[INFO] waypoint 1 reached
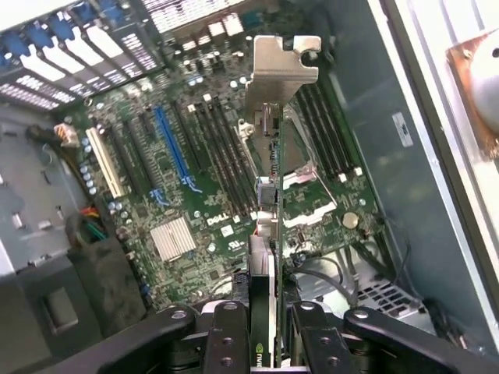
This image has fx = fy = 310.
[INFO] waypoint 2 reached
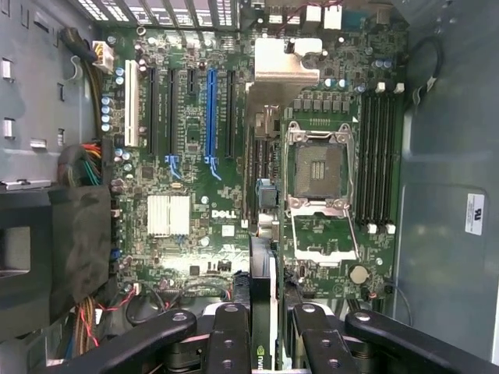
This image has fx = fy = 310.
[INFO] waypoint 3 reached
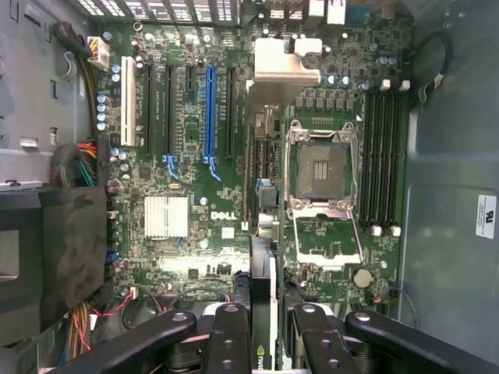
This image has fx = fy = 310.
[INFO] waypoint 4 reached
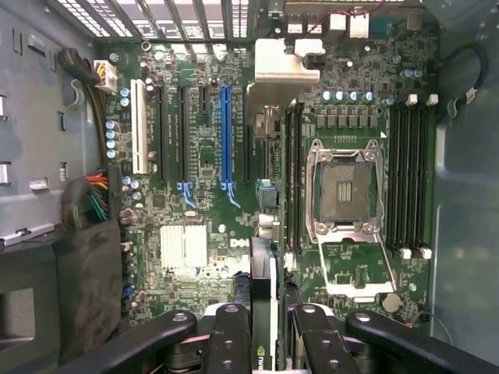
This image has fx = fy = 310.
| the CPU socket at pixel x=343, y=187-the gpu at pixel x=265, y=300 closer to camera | The gpu |
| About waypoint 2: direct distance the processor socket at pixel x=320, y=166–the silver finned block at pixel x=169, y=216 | 17 cm |
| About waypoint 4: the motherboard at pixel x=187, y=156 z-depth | 30 cm |
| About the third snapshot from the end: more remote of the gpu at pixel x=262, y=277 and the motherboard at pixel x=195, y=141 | The motherboard |
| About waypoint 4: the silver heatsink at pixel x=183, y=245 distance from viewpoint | 30 cm |
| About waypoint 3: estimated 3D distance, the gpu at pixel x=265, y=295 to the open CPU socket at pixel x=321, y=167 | 21 cm |
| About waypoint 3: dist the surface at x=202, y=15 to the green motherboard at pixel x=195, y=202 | 18 cm |
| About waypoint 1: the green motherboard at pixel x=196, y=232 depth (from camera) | 38 cm |
